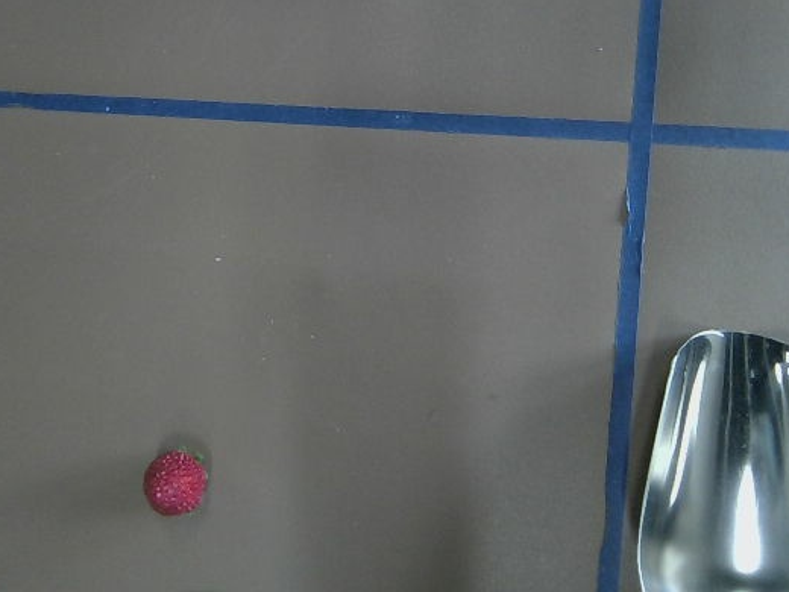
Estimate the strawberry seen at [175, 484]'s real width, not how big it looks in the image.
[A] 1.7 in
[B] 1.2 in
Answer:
[B] 1.2 in
